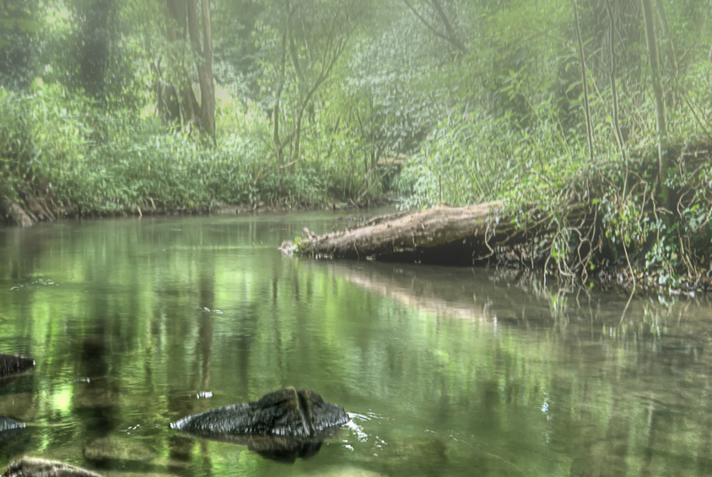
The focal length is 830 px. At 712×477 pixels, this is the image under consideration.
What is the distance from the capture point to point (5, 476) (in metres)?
3.23

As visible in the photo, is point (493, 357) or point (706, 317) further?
point (706, 317)

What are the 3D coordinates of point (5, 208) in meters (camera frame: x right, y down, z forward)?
(-6.83, -0.58, 17.36)

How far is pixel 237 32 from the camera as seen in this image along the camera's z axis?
27.9m

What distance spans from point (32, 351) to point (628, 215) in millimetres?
5810

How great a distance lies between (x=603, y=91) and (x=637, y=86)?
1.64 feet

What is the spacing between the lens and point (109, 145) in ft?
67.2

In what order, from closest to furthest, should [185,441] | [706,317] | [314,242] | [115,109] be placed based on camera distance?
[185,441]
[706,317]
[314,242]
[115,109]

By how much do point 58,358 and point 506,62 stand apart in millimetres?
10467

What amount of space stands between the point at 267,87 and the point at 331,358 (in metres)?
21.9

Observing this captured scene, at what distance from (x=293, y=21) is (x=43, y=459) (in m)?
21.9

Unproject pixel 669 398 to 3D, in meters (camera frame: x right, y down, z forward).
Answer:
(1.70, 0.87, 4.37)

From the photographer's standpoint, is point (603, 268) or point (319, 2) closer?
point (603, 268)

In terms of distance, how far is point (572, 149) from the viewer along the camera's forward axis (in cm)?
1020

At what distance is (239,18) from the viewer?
27.6m

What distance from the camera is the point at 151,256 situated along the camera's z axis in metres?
11.8

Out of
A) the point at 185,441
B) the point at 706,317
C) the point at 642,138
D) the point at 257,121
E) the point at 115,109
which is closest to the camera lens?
the point at 185,441

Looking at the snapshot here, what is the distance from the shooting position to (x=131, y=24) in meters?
22.6

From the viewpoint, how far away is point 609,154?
9.15 metres

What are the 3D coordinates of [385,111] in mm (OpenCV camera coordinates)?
(799, -3263, 21437)

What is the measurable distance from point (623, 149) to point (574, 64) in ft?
14.3

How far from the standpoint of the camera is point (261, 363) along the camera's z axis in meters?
5.34

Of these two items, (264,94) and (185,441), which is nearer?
(185,441)
